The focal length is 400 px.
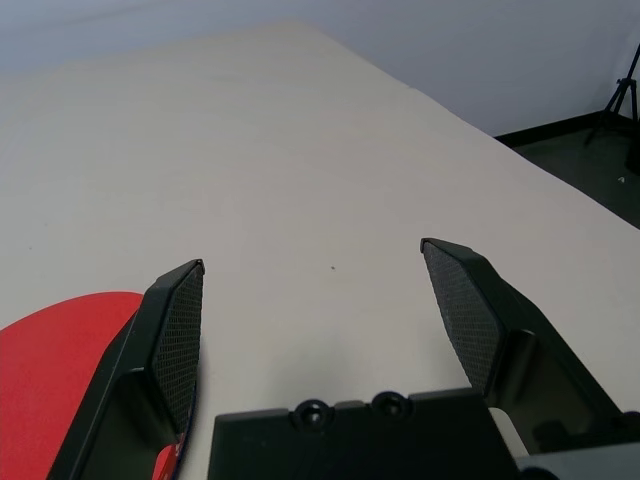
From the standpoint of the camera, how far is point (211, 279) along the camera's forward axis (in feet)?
0.821

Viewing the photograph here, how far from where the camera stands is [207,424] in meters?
0.185

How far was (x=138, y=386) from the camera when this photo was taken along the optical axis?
8.0 cm

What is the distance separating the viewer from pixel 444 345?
213 mm
